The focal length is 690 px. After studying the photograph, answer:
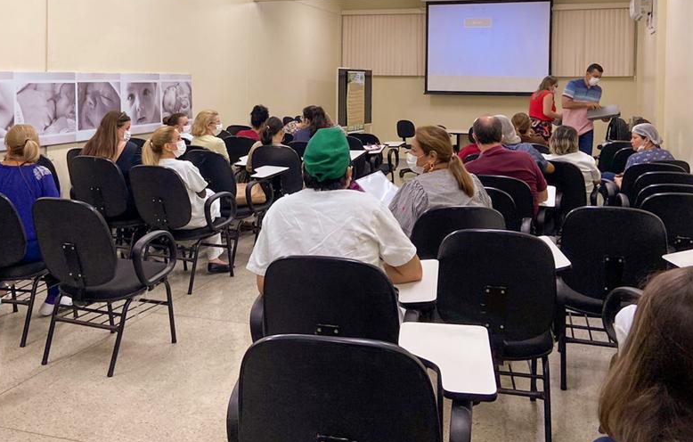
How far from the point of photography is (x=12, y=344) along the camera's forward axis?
380 cm

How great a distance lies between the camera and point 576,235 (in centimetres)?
299

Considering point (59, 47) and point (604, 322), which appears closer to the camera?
point (604, 322)

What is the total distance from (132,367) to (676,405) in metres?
2.99

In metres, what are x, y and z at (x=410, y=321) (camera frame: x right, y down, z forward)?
(0.24, 0.38, 2.58)

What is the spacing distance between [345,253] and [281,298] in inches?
12.3

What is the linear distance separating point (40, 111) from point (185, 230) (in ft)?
7.83

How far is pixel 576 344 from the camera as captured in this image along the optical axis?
12.4 feet

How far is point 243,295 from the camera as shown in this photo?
4715 millimetres

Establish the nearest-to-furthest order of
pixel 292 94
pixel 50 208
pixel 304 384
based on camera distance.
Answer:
pixel 304 384 < pixel 50 208 < pixel 292 94

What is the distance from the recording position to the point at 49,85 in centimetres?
628

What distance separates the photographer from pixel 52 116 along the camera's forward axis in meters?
6.35

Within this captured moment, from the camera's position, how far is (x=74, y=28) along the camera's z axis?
21.5ft

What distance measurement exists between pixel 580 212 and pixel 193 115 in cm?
662

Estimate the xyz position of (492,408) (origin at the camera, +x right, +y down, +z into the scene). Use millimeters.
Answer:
(644, 827, 3047)

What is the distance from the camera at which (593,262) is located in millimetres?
2997

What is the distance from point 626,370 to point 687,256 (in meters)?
1.84

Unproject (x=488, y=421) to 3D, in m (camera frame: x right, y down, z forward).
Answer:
(0.60, 0.85, 2.93)

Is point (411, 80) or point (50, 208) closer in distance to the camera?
point (50, 208)

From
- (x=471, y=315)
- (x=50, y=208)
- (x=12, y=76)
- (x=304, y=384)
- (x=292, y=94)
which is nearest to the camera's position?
(x=304, y=384)

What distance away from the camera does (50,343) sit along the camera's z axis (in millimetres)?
3556

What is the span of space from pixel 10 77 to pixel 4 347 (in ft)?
9.81

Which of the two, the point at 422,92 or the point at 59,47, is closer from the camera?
the point at 59,47
